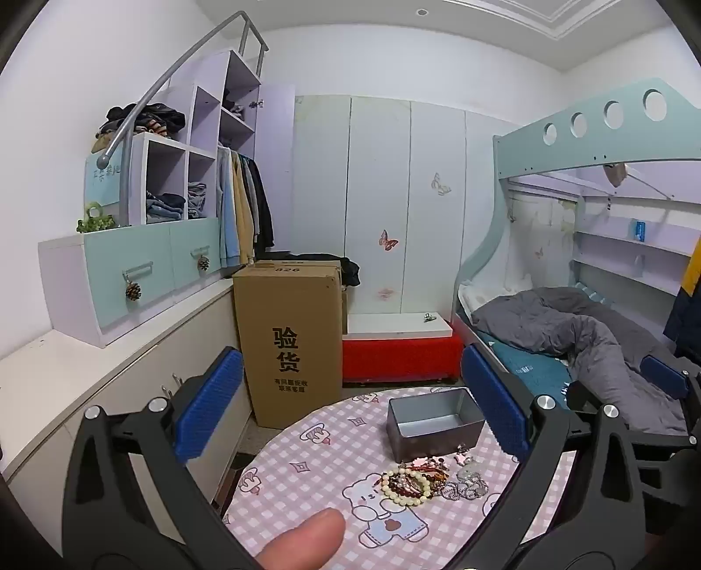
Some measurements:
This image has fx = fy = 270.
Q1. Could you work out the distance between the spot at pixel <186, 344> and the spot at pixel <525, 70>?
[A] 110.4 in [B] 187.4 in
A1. [A] 110.4 in

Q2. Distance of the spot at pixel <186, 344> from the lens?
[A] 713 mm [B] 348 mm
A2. [A] 713 mm

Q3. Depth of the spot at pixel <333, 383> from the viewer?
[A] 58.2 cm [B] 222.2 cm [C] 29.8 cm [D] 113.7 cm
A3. [D] 113.7 cm

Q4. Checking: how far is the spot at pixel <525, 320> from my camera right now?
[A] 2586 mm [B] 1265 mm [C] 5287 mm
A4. [B] 1265 mm

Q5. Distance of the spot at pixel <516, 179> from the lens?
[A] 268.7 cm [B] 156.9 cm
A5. [B] 156.9 cm

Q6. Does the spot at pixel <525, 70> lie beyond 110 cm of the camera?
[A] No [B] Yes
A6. [B] Yes

